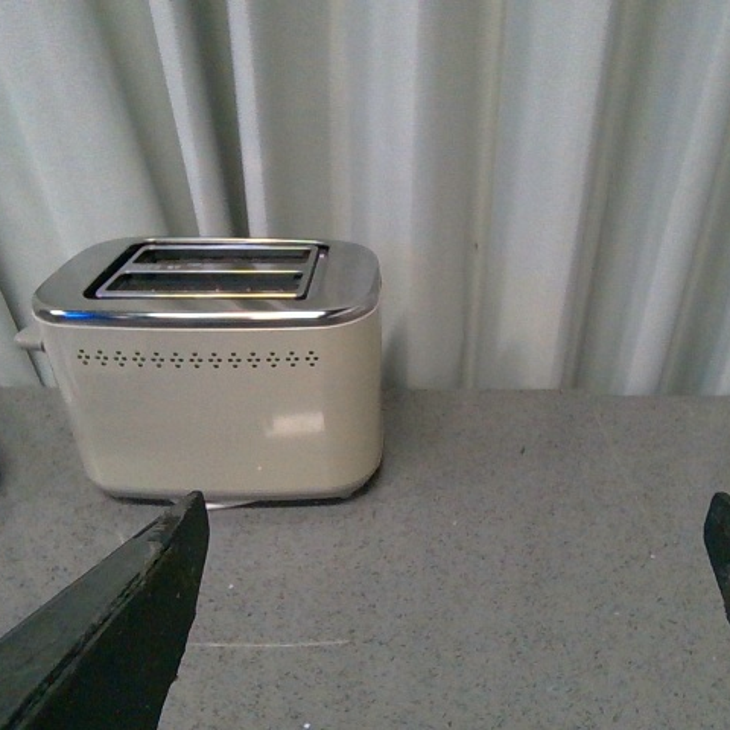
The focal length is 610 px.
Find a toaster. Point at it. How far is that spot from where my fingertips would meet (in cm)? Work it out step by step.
Where the fingertips would meet: pixel (442, 508), depth ≈ 10.0 cm
Toaster: pixel (216, 361), depth ≈ 41.9 cm
Forward = object depth - fingertip depth = 41.9 - 10.0 = 31.9 cm
Right of the fingertips ≈ -13.1 cm
Down from the fingertips ≈ -3.0 cm
Total distance = √(forward² + right² + down²) = √(31.9² + (-13.1)² + (-3.0)²) = 34.6 cm
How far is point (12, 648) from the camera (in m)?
0.065
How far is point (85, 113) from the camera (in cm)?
51.6
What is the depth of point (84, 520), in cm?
48.9
